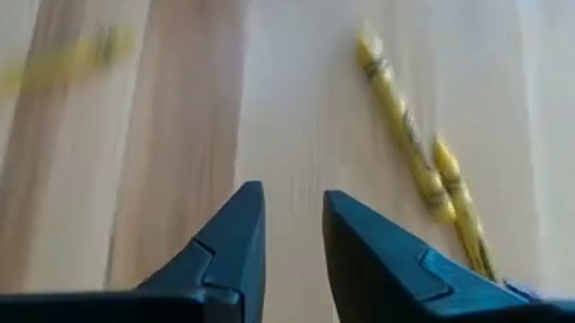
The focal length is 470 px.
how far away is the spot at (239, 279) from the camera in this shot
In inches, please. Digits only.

2.6

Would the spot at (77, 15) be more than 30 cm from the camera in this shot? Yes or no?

no

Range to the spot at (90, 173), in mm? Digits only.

176

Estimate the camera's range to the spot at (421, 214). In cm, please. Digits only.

19.9

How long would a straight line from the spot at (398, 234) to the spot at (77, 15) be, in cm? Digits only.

16.7

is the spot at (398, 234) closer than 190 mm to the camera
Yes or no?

yes

